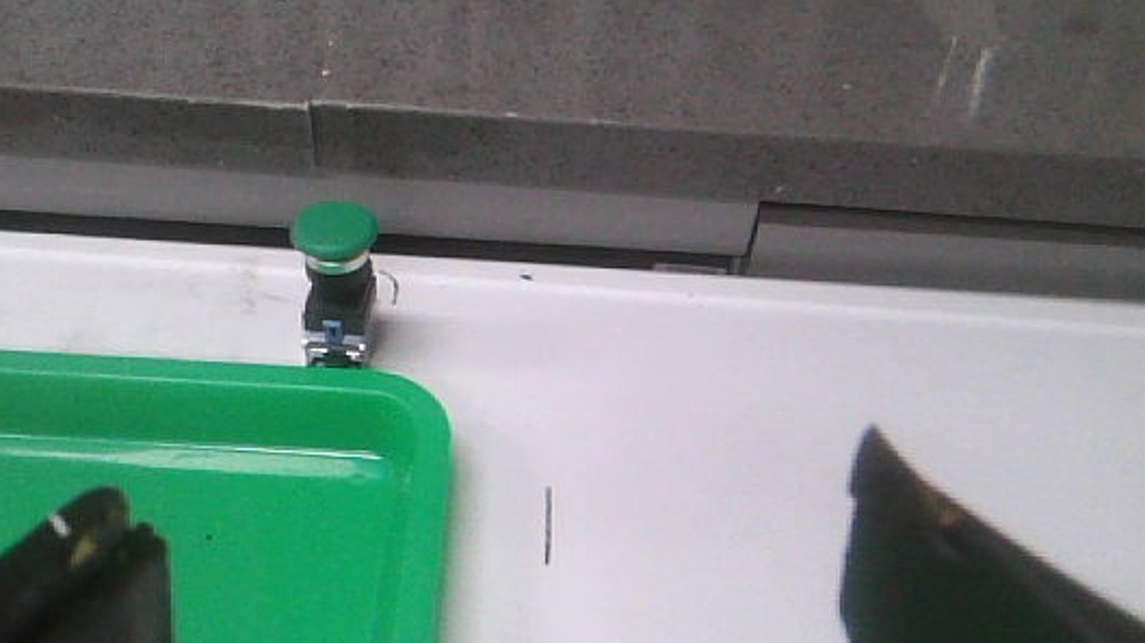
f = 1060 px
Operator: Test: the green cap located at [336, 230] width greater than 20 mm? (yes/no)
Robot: yes
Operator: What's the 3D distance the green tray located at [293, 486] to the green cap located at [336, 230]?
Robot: Close to 0.111 m.
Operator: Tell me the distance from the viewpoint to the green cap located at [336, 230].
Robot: It's 0.468 m away.
